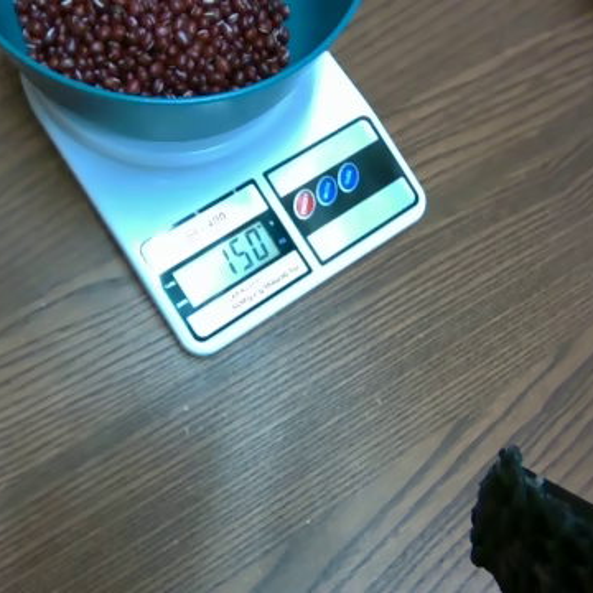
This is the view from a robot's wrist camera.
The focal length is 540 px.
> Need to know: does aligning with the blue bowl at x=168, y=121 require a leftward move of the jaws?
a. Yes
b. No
a. Yes
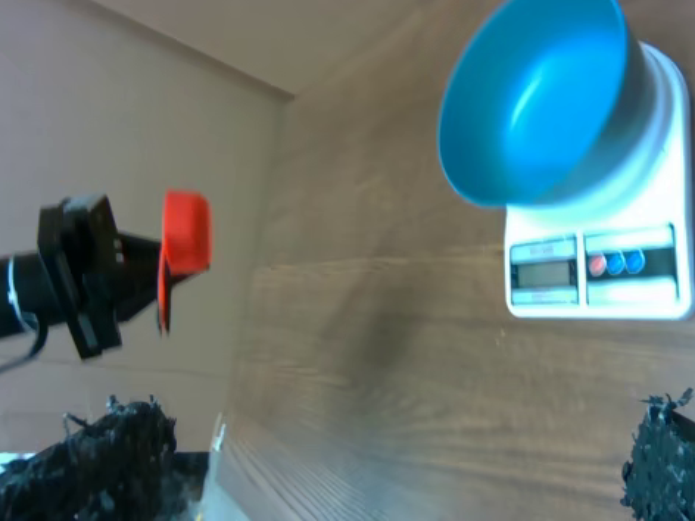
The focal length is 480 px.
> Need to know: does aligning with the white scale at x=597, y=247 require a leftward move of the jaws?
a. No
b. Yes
a. No
